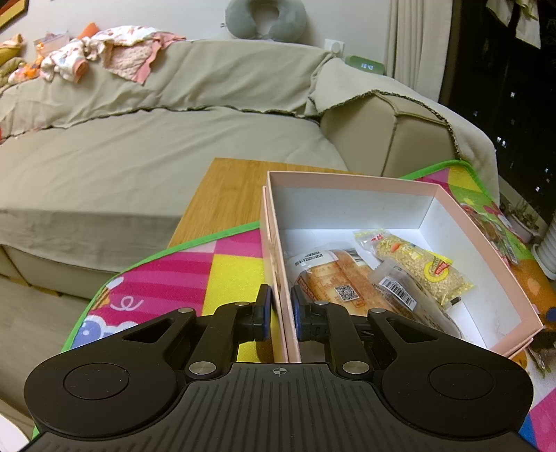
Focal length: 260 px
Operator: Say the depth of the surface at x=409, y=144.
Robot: 37.6 centimetres
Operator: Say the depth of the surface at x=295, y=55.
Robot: 78.1 centimetres
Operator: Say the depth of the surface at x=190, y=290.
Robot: 19.3 centimetres
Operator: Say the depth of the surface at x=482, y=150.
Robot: 36.8 centimetres
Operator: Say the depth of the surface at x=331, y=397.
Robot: 4.9 centimetres
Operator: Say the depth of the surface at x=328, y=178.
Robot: 22.2 centimetres
